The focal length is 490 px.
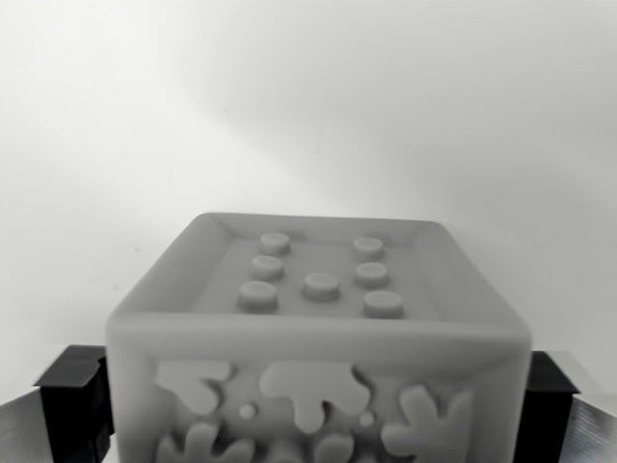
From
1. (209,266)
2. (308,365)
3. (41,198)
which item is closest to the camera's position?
(308,365)

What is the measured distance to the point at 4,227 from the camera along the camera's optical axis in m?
0.112

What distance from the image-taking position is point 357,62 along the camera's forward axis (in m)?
0.102

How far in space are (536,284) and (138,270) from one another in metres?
0.093

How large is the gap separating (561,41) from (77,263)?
0.116 m

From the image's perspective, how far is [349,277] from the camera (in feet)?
0.292

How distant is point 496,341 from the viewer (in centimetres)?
6.8

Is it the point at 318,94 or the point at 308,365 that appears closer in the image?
the point at 308,365

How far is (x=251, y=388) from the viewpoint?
7.0cm

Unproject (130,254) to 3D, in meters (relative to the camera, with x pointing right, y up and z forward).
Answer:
(-0.043, -0.005, 0.113)

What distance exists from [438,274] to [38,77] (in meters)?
0.091

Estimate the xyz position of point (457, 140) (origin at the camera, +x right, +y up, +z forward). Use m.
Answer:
(0.031, 0.020, 0.106)

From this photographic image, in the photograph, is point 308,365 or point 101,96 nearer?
point 308,365

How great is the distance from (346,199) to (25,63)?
2.87 inches

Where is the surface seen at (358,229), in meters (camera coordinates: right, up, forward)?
(0.009, 0.001, 0.107)

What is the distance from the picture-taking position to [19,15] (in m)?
0.099

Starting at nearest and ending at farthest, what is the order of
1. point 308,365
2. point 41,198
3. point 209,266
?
point 308,365, point 209,266, point 41,198

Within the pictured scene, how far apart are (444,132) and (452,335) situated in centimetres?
5.3

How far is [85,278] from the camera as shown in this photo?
11.5 centimetres

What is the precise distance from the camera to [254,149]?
10.7cm

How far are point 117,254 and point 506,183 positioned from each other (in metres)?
0.090

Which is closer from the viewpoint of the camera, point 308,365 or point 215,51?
point 308,365

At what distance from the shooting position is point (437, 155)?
0.107 meters
